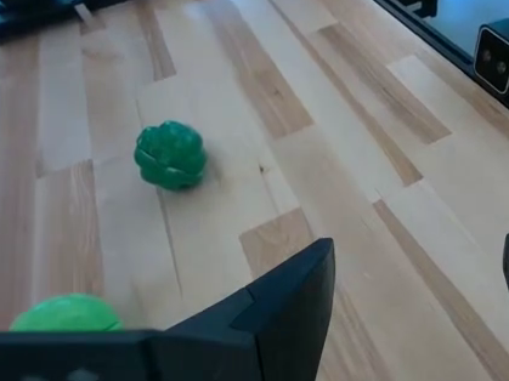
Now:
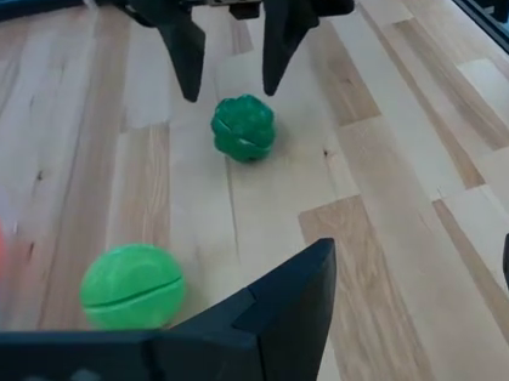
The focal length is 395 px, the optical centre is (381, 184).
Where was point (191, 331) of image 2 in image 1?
on the gripper
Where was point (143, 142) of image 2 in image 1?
[65, 185]
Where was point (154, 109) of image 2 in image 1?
[74, 148]
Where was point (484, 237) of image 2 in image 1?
[426, 231]
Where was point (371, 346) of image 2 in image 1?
[326, 359]
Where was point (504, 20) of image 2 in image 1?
[433, 14]
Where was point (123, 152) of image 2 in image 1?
[42, 198]
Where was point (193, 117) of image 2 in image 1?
[116, 151]
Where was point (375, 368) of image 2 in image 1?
[333, 380]
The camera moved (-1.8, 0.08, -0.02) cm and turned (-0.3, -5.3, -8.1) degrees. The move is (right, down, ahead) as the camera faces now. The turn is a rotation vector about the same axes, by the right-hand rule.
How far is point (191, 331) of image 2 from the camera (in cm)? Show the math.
In image 1: it moves with the camera, so can't triangulate
Depth ≈ 5.8 cm
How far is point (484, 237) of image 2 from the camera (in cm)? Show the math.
In image 1: (426, 231)
Lens distortion: small
With the camera's turn undone = (426, 231) rotated by (0.3, 5.3, 8.1) degrees = (456, 238)
Shift in x = 456 - 484 = -28 px
Pixels from centre = 456 - 381 = 75 px
Depth = (focal length × move right - pixels from centre × move ahead) / shift = (395 × (-1.8) - 75 × (-0.02)) / (-28) = (-711 - (-1.5)) / (-28) = -709.5 / (-28) = 25.3 cm
